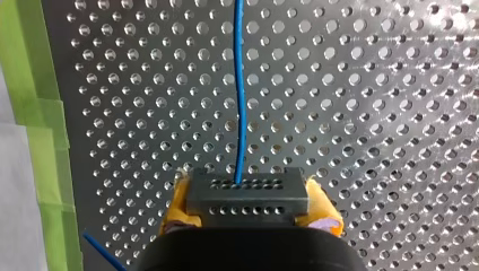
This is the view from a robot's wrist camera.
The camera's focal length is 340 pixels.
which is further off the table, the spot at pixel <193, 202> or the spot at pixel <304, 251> the spot at pixel <304, 251>
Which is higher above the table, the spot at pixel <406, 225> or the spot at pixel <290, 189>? the spot at pixel <290, 189>
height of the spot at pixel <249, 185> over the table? 16.9cm
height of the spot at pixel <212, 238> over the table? 21.1cm
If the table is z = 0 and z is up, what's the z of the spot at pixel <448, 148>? 0.0cm
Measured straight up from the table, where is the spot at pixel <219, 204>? 17.8cm
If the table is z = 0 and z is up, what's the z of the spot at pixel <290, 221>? 17.6cm
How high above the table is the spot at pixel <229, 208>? 17.8cm
